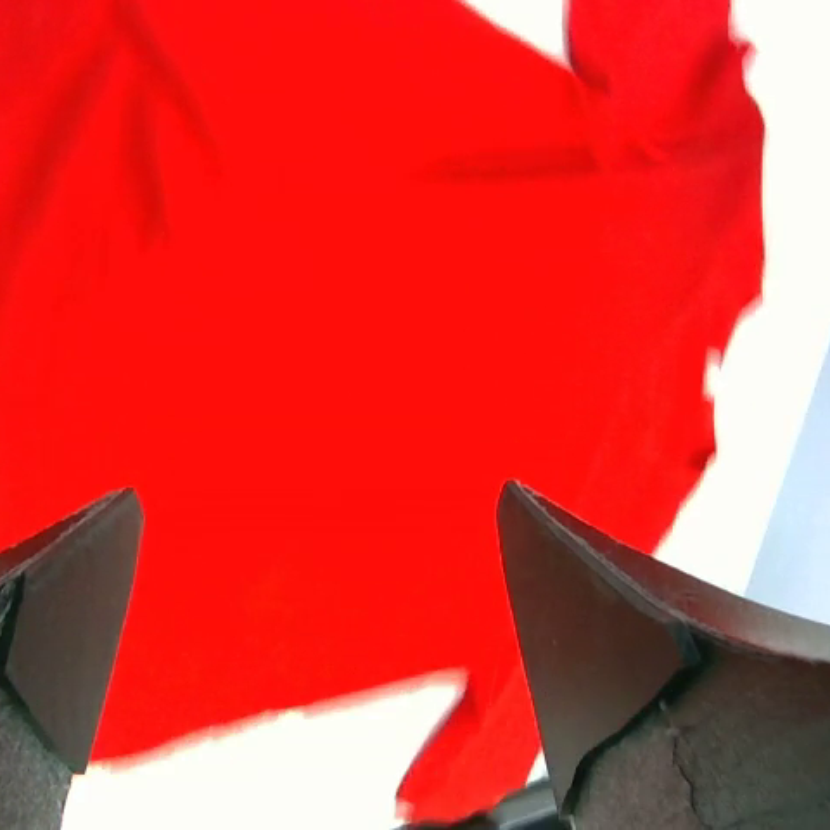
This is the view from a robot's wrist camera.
> The red cloth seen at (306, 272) within 12 centimeters of the fingers' ends? Answer yes or no.
no
